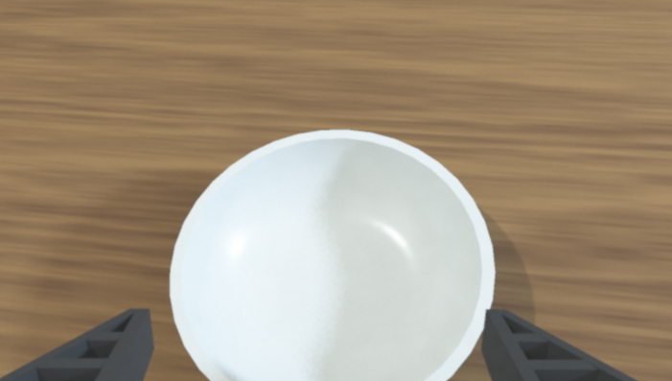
Along the viewing direction, how far away is point (509, 3), in centimetres?
=> 23.5 cm.
In this picture, how far from the camera is point (496, 2), in centimetres?
=> 23.5 cm.
Depth-wise, point (422, 361) or point (297, 90): which comes first?
=> Point (422, 361).
What depth would a depth sensor at the camera report for the bowl at pixel (332, 277), in centimetres?
=> 17.6 cm.
Estimate, in the real 3D scene, the distance from point (297, 90) to the bowl at pixel (332, 277). (in centimetres)
=> 7.6 cm.
What is the distance between the camera and point (128, 284), in centimetres?
=> 18.4 cm.
